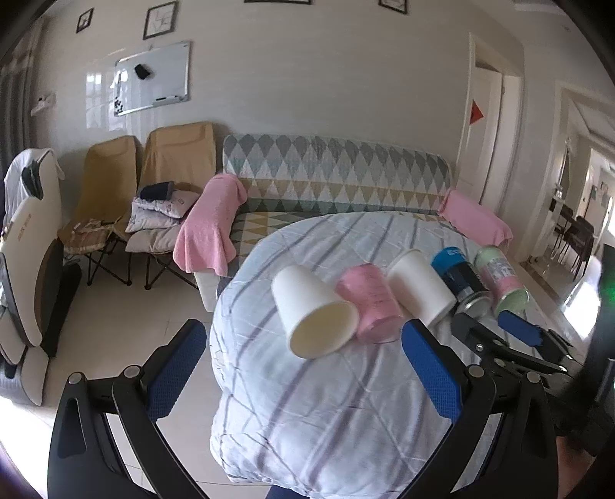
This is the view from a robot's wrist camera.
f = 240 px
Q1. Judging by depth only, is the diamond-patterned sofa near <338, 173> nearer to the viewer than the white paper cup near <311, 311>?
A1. no

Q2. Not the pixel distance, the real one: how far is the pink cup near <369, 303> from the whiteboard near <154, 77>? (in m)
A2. The actual distance between the pink cup near <369, 303> and the whiteboard near <154, 77> is close to 1.680 m.

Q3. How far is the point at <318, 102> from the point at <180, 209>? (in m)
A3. A string stretched from the point at <318, 102> to the point at <180, 209> would measure 1.009 m.

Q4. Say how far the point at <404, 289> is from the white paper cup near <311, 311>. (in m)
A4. Measured in 3D, the distance from the point at <404, 289> to the white paper cup near <311, 311> is 0.137 m.

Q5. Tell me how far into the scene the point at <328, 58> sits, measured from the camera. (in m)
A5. The z-distance from the camera to the point at <328, 58> is 1.071 m.

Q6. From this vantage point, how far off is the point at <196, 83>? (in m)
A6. The depth of the point at <196, 83> is 1.048 m.

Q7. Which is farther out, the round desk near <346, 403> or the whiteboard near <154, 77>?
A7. When the round desk near <346, 403> and the whiteboard near <154, 77> are compared by camera distance, the farther is the whiteboard.

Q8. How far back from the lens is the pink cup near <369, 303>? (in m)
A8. From the viewpoint of this photo, the pink cup near <369, 303> is 0.221 m away.

